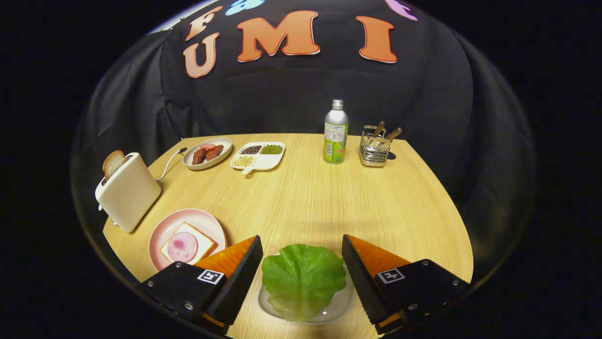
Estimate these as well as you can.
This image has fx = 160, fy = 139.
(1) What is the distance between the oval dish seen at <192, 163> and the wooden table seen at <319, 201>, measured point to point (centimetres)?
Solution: 44.8 cm
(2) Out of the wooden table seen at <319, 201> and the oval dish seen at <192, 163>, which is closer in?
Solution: the wooden table
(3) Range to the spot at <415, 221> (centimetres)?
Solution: 25.5 cm
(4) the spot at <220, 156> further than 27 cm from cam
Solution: yes
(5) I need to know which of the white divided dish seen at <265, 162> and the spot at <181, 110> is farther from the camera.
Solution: the spot at <181, 110>
